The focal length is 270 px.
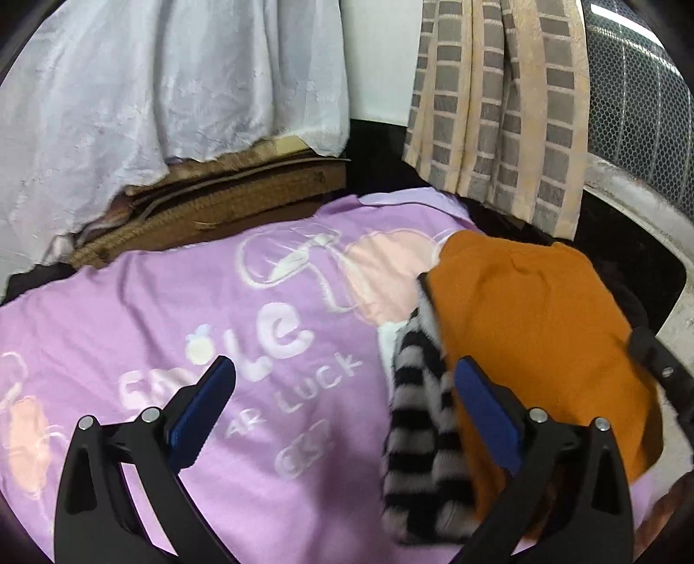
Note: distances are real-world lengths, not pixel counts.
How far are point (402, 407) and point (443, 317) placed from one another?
0.184 ft

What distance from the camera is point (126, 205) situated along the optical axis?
426 millimetres

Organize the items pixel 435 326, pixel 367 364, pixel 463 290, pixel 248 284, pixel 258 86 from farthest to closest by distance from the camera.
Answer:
pixel 258 86 → pixel 248 284 → pixel 367 364 → pixel 435 326 → pixel 463 290

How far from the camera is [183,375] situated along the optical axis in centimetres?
22.2

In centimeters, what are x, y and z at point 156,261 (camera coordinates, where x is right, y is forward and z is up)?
(-26.9, 31.5, 3.3)

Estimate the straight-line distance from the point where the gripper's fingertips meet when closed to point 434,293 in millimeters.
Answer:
60

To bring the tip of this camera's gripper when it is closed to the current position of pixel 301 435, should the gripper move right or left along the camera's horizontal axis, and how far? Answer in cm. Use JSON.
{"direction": "left", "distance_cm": 3.4}

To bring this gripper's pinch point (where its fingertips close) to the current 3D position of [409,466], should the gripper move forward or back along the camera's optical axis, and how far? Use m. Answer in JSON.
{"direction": "back", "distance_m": 0.021}

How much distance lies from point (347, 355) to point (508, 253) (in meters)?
0.175

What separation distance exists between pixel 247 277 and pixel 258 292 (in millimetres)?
26

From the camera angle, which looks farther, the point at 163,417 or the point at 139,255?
the point at 139,255

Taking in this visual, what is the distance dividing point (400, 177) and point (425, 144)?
0.203m

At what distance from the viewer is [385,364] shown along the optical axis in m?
0.249

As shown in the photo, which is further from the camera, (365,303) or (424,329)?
(365,303)

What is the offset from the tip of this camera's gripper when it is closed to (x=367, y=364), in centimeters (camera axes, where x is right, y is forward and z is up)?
(2.3, 12.0, -4.2)

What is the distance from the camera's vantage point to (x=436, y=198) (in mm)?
390

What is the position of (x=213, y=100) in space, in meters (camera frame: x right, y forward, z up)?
(-0.250, 0.376, 0.354)

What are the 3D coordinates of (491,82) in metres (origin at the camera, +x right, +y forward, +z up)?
(0.212, 0.256, 0.291)

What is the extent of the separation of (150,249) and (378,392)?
543mm

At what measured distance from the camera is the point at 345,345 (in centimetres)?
26.7

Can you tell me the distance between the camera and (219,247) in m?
0.338

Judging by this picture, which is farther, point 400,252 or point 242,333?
point 400,252

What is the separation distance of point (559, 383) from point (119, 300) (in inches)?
16.19

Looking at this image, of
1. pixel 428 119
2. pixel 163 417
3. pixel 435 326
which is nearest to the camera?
pixel 163 417

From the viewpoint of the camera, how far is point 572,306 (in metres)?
0.114

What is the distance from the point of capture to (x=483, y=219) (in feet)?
1.408

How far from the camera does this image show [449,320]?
0.127 m
